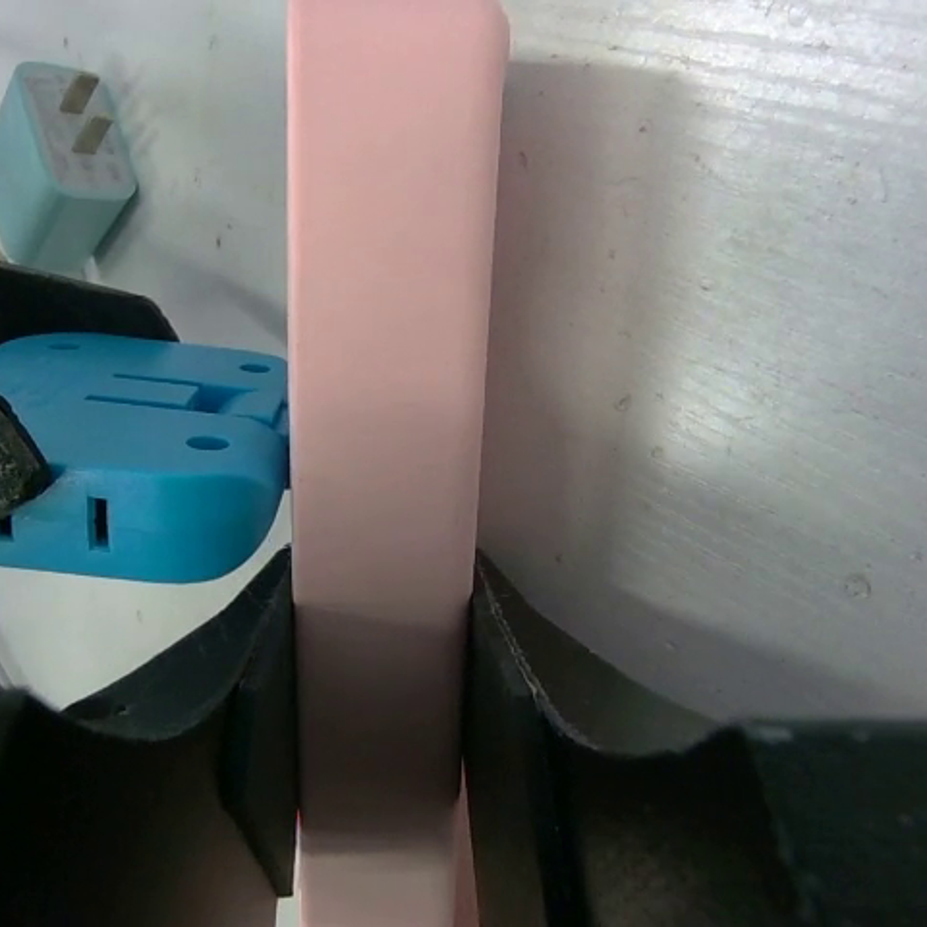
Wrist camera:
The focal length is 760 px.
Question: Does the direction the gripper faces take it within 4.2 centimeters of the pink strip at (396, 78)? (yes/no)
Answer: no

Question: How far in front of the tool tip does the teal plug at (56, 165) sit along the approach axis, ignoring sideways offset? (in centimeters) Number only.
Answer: 11.3

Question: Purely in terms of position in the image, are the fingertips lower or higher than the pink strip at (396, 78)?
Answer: lower

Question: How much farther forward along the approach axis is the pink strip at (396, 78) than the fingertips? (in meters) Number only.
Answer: 0.015

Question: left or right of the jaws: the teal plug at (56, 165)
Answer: left

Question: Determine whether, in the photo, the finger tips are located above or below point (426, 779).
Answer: above

